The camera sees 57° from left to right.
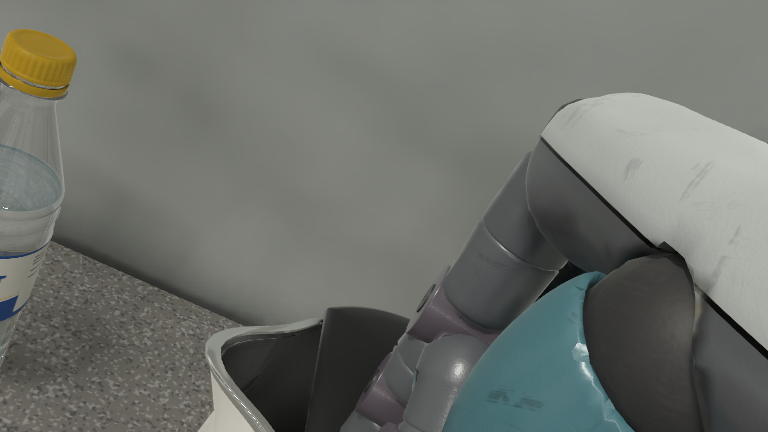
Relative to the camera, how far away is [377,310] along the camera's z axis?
0.288 metres

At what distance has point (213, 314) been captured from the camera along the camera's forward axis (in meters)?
0.575

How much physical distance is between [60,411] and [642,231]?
0.423 meters

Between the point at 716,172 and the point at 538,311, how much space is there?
0.032 m

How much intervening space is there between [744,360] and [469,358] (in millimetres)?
86

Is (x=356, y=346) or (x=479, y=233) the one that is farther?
(x=356, y=346)

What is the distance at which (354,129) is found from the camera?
517 millimetres

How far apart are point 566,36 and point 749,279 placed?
428 mm

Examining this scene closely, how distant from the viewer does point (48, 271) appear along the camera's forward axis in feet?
1.710

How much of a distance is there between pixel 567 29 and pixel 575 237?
38.5cm

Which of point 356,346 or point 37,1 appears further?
point 37,1

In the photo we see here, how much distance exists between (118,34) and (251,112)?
10.4 cm

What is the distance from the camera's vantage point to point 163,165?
53.4 centimetres

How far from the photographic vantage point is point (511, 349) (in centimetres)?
10.4

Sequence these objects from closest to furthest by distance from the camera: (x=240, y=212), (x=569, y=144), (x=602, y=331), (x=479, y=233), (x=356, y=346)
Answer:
(x=602, y=331)
(x=569, y=144)
(x=479, y=233)
(x=356, y=346)
(x=240, y=212)

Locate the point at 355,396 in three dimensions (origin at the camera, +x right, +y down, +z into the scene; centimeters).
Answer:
(-0.9, 6.0, 23.4)

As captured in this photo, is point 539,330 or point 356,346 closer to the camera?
point 539,330

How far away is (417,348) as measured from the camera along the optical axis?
18.2 cm

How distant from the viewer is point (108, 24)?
485 mm

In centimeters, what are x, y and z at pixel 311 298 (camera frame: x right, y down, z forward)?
(-6.0, 6.9, 58.8)

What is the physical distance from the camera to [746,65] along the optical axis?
48.8cm

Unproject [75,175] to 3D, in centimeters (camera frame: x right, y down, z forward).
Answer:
(-23.6, -3.1, 53.9)

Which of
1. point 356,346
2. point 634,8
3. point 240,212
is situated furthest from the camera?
point 240,212
